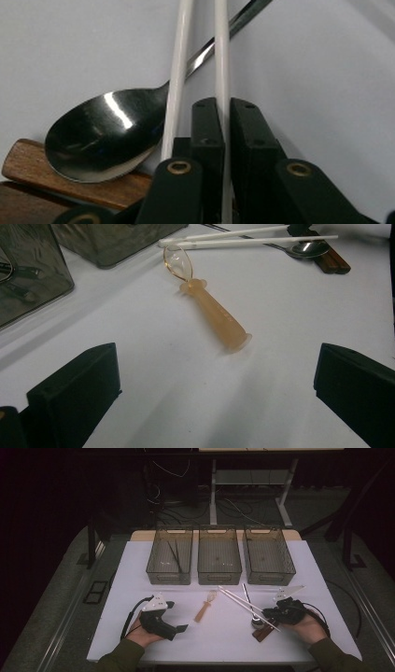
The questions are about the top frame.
What is the distance between the metal spoon at 100,134 and the spot at pixel 372,33, measured point to point?

12.6 cm

Which would the camera see as farther away: the spot at pixel 226,179 or the spot at pixel 124,68?

the spot at pixel 124,68

Please report the distance between the lens and the spot at pixel 5,123.

12.4 cm

Along the viewing direction, how far away is the metal spoon at 100,134?

10.2 cm

Depth of the spot at pixel 39,131 from the viewer?

12.2 cm

What's the distance from my viewpoint to the spot at pixel 372,33?

13.2 cm

